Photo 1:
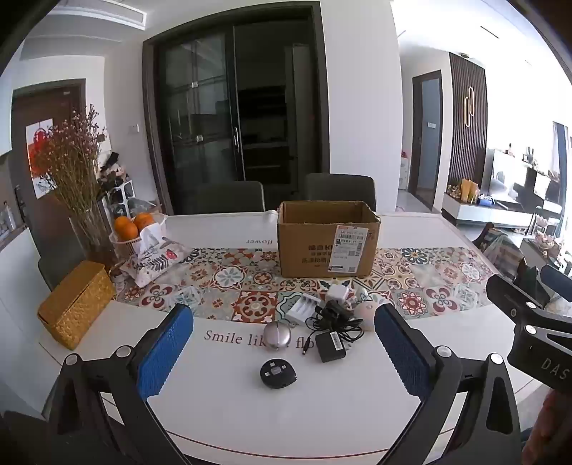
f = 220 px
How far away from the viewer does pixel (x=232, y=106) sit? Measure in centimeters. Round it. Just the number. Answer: 151
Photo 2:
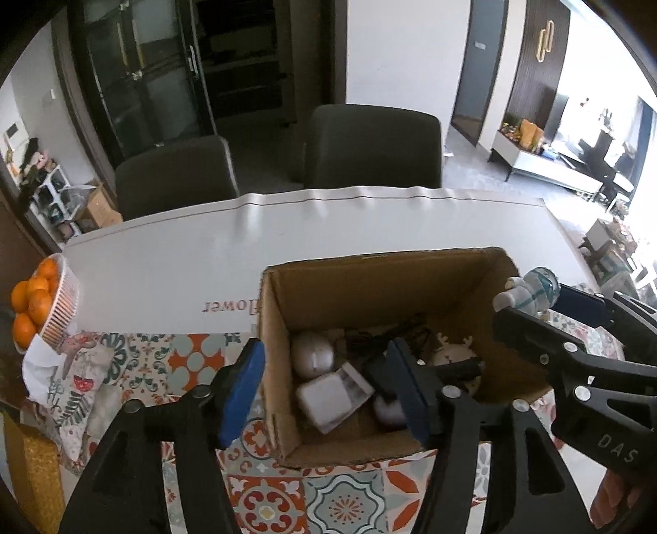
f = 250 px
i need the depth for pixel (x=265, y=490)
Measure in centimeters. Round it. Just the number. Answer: 21
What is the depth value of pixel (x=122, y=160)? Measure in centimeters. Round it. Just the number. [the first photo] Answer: 167
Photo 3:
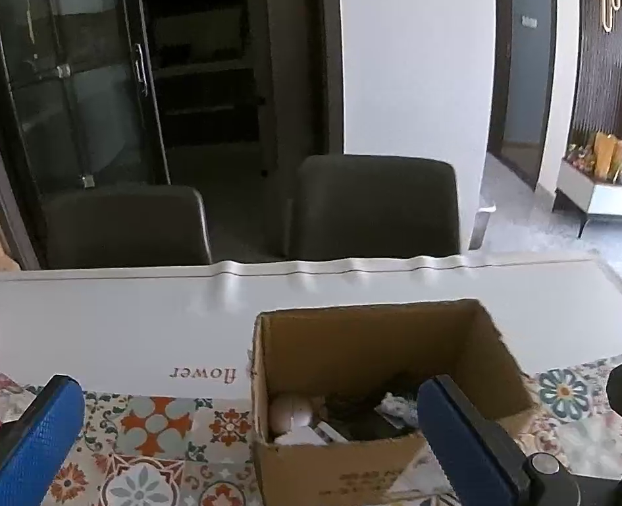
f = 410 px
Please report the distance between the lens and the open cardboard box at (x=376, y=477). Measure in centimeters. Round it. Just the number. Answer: 31
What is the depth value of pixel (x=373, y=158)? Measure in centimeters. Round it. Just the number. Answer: 88
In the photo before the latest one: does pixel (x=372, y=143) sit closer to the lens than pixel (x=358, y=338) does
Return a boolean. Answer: False
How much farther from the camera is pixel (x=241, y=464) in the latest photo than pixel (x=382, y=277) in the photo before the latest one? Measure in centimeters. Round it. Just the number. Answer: 18
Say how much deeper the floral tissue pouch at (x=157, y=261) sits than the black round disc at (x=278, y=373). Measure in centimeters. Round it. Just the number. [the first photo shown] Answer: 26
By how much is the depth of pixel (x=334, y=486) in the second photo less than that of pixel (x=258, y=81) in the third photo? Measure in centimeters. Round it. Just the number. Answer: 135
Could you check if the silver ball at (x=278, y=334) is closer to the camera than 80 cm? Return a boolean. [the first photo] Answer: True
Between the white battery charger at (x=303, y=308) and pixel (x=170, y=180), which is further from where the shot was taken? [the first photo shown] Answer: pixel (x=170, y=180)
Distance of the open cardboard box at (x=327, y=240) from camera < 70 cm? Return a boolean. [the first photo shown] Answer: True
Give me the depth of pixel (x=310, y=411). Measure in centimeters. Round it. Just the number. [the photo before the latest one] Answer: 22
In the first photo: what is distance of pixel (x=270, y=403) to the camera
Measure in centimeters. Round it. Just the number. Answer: 29
